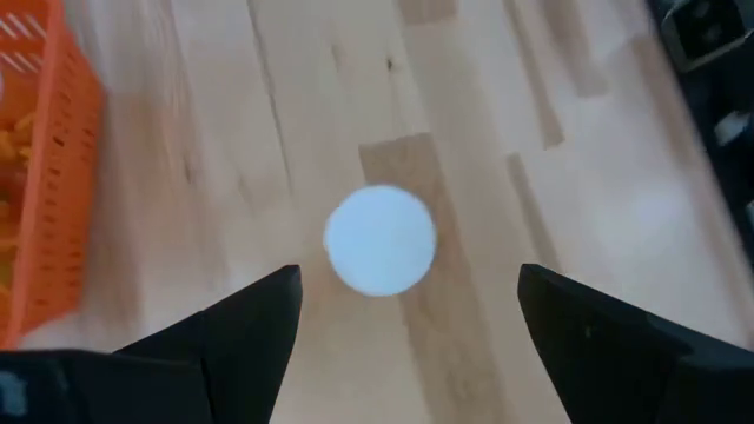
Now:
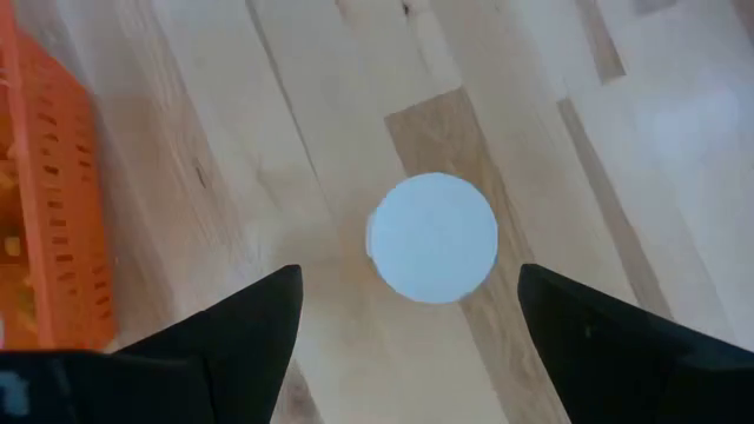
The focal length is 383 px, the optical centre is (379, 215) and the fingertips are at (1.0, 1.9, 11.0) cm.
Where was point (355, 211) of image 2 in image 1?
[321, 220]
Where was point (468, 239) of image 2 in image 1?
[409, 243]
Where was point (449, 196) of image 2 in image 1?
[397, 206]
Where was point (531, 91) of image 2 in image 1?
[486, 144]
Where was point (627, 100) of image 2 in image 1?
[566, 165]
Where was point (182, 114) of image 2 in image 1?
[182, 116]
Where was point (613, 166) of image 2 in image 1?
[550, 216]
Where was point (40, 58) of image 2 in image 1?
[71, 49]
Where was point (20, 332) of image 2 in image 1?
out of view
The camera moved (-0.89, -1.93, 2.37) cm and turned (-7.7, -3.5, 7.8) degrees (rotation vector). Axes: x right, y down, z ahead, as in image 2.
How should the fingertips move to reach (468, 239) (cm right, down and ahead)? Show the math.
In image 1: (409, 243)
Lens distortion: small
Corrected for the turn = (409, 243) rotated by (7.7, 3.5, -7.8) degrees = (433, 186)
Parallax in y = 186 - 239 = -53 px
Pixels from centre = 186 - 215 = -29 px
Depth = (focal length × move down - pixels from centre × move ahead) / parallax = (383 × (-1.93) - (-29) × 2.37) / (-53) = (-739.19 - (-68.73)) / (-53) = -670.46 / (-53) = 12.7 cm
Right of the camera = (x - centre x) × depth / focal length = (468 - 379) × 12.7 / 383 = 3.0 cm
Down from the camera = (y - centre y) × depth / focal length = (239 - 215) × 12.7 / 383 = 0.8 cm
Offset = (right, down, depth) - fingertips = (3.0, 0.8, 12.7) - (1.0, 1.9, 11.0) = (2.0, -1.1, 1.7) cm
Between the fingers? no
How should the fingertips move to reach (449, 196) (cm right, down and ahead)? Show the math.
In image 1: (397, 206)
Lens distortion: small
Corrected for the turn = (397, 206) rotated by (7.7, 3.5, -7.8) degrees = (416, 150)
Parallax in y = 150 - 196 = -46 px
Pixels from centre = 150 - 215 = -65 px
Depth = (focal length × move down - pixels from centre × move ahead) / parallax = (383 × (-1.93) - (-65) × 2.37) / (-46) = (-739.19 - (-154.05)) / (-46) = -585.14 / (-46) = 12.7 cm
Right of the camera = (x - centre x) × depth / focal length = (449 - 379) × 12.7 / 383 = 2.3 cm
Down from the camera = (y - centre y) × depth / focal length = (196 - 215) × 12.7 / 383 = -0.6 cm
Offset = (right, down, depth) - fingertips = (2.3, -0.6, 12.7) - (1.0, 1.9, 11.0) = (1.3, -2.5, 1.7) cm
Between the fingers? no
